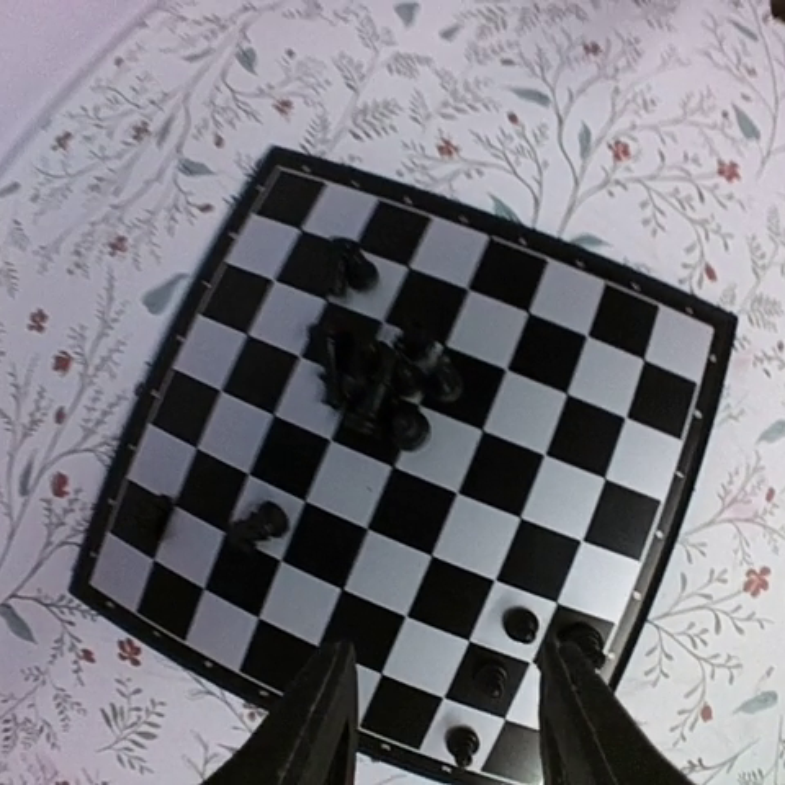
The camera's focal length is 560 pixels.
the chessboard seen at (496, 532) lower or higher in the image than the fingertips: higher
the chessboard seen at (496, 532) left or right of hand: right
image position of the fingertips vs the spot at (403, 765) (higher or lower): higher
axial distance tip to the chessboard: 13.6 centimeters
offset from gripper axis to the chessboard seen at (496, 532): right 2.2 centimeters and down 8.3 centimeters
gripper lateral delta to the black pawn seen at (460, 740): right 0.6 centimeters
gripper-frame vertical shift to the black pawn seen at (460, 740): down 16.0 centimeters
